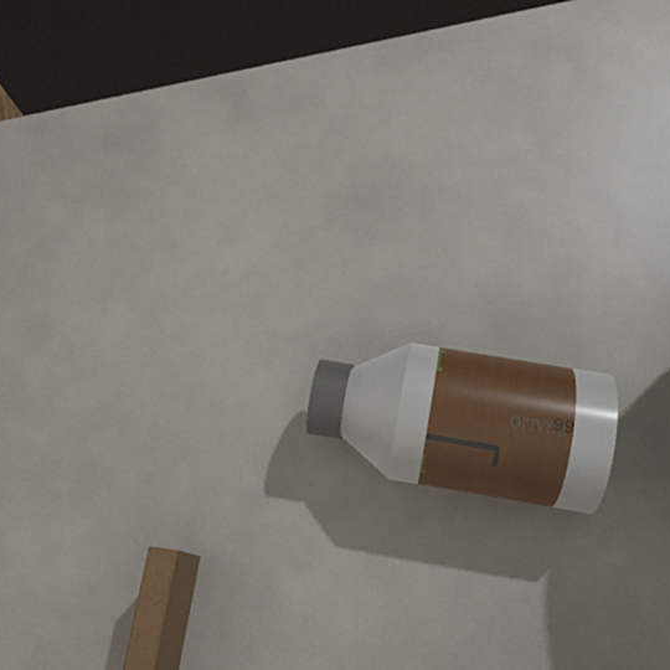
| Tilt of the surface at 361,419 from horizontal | 44 deg |
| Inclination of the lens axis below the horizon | 72 deg |
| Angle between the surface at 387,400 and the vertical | 57 deg |
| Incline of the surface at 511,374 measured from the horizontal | 36 deg |
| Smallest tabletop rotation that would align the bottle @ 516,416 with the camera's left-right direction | 11 deg |
